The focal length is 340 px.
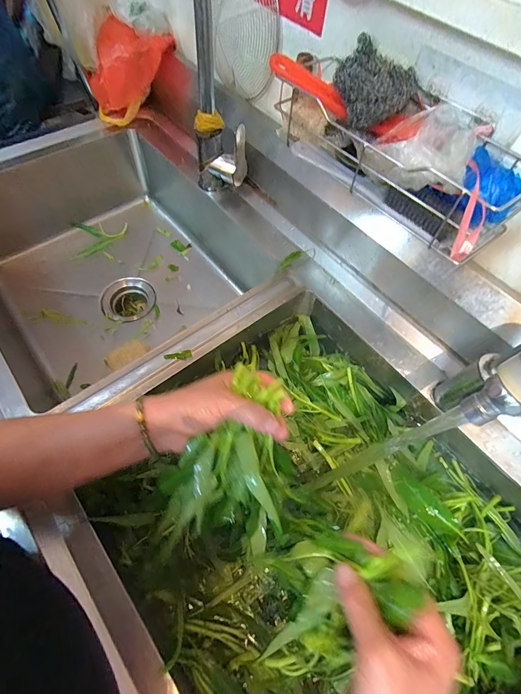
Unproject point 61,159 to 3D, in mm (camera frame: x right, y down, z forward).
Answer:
(-407, -383, 687)

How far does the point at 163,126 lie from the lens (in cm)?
70.5

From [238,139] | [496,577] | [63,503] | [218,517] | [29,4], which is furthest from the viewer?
[29,4]

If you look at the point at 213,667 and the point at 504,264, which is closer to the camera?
the point at 213,667

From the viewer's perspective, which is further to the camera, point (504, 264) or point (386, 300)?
point (386, 300)

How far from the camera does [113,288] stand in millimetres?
740

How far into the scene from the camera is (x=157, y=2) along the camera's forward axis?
638 mm

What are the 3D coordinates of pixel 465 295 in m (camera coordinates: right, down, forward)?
(0.254, -0.064, 0.422)

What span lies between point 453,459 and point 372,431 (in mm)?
120

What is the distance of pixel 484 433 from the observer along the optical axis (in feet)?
1.395

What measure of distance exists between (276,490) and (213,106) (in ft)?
1.901

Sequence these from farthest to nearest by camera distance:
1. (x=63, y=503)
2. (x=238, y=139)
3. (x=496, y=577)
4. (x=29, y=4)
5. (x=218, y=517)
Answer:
1. (x=29, y=4)
2. (x=238, y=139)
3. (x=496, y=577)
4. (x=63, y=503)
5. (x=218, y=517)

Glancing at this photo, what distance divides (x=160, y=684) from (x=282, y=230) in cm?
59.3

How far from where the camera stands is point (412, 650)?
0.217 metres

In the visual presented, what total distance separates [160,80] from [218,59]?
0.813 ft

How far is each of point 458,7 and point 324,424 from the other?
0.467 metres

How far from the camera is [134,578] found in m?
0.390

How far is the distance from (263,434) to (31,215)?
71.2 centimetres

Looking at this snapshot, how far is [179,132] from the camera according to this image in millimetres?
725

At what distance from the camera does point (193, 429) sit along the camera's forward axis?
31.2cm

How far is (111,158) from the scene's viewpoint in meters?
0.747

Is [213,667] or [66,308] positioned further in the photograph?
[66,308]

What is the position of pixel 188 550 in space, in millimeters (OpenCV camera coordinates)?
(-88, 249, 410)
